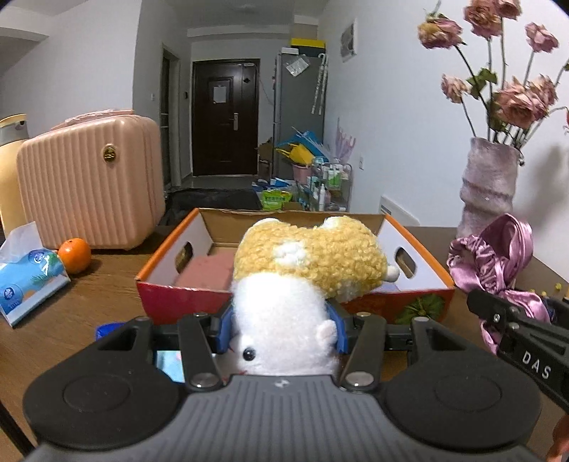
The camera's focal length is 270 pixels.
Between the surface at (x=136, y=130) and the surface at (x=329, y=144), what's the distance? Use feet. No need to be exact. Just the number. 8
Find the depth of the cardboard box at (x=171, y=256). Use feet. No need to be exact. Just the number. 1
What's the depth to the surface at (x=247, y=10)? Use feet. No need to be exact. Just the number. 9
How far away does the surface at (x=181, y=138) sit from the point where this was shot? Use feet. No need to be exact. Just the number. 13
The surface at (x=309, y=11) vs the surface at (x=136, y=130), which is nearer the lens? surface at (x=136, y=130)
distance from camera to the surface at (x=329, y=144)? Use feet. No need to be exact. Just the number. 9
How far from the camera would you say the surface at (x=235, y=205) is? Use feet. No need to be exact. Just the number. 4
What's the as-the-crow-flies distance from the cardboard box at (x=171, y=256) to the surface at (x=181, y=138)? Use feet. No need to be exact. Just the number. 14
